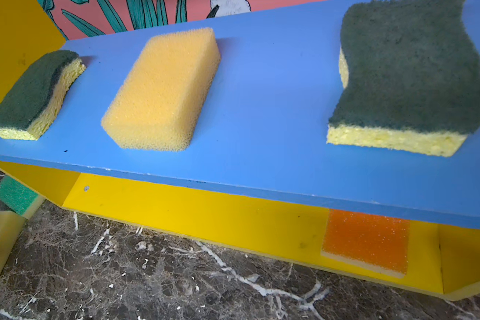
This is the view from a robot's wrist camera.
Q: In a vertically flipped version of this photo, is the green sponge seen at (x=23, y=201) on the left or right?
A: Left
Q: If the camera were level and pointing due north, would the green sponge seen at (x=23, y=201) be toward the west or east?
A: West
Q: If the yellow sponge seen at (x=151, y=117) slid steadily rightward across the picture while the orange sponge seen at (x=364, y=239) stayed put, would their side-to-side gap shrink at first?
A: Yes
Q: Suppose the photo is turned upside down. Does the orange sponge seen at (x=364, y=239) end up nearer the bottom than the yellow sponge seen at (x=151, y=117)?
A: No
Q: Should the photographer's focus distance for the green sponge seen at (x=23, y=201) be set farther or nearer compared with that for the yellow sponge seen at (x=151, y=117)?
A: Farther
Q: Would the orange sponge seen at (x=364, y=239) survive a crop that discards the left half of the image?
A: Yes
